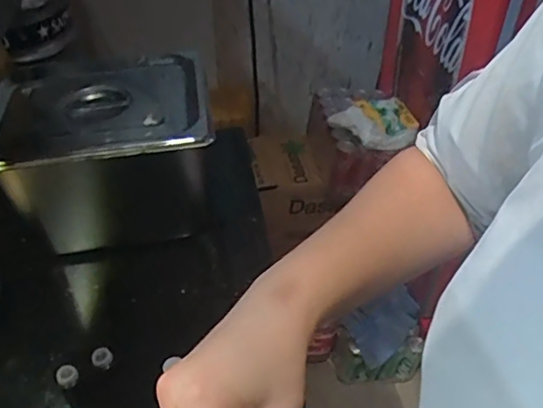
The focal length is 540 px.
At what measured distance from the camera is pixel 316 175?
1522 millimetres

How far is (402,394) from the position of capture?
153.0 centimetres

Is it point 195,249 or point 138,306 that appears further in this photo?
point 195,249

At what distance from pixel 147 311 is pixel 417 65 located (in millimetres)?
1020

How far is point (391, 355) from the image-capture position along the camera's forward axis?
1471 millimetres

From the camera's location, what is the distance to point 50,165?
670 millimetres

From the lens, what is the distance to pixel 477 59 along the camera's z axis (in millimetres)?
1084

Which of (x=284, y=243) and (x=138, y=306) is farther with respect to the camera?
(x=284, y=243)

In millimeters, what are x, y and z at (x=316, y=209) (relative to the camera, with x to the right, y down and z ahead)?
(127, 17, 1552)

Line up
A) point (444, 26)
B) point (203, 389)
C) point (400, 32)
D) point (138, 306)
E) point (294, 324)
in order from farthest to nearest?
point (400, 32) → point (444, 26) → point (138, 306) → point (294, 324) → point (203, 389)

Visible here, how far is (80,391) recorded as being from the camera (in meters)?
0.636

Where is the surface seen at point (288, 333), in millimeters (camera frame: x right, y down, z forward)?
(10, 77, 320)

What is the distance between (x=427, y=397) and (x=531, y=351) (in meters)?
0.076

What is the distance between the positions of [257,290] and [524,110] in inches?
8.06

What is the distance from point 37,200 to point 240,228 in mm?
300

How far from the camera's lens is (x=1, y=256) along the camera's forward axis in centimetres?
78.0

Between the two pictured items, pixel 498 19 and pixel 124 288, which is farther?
pixel 498 19

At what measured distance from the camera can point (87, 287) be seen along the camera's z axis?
78.3cm

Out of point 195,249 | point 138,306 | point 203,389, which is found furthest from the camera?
point 195,249

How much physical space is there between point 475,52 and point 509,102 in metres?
0.807

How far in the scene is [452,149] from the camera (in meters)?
0.423

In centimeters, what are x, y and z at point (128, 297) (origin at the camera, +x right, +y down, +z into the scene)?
(-20.4, 13.2, 75.4)

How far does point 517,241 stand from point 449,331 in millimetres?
74
